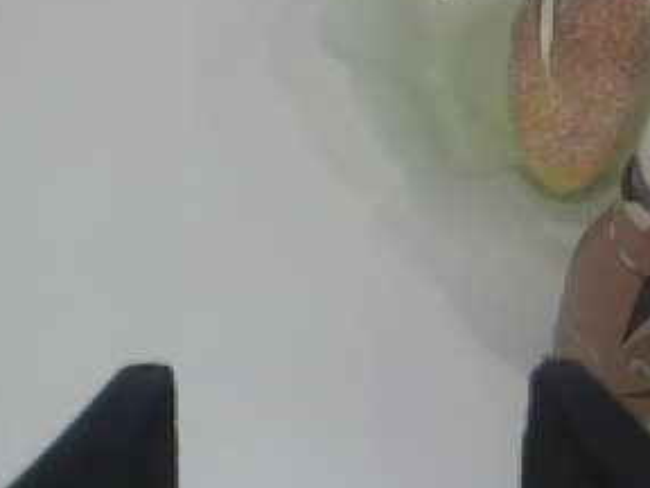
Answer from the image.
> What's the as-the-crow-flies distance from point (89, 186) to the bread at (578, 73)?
22.8 centimeters
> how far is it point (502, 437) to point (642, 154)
15.7 centimeters
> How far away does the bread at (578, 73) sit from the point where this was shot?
45.5 centimeters
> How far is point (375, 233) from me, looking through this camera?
49.1 centimeters
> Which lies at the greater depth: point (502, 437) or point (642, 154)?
point (502, 437)
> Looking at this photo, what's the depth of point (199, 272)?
49.0 centimeters
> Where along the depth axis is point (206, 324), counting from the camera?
47.7 centimeters
